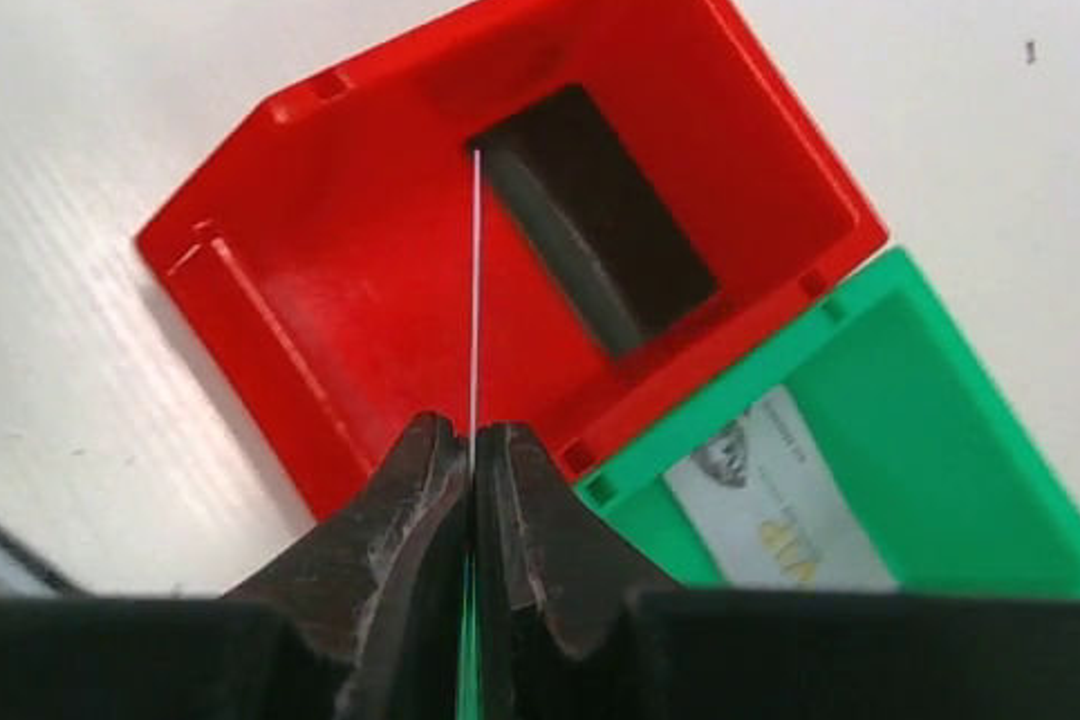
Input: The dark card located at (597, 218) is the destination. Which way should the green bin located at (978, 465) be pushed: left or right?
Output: left
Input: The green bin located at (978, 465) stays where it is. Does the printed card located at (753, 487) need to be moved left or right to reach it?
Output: right
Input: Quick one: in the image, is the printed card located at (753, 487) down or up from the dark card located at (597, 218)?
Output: down
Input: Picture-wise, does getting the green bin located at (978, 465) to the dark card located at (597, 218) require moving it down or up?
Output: up
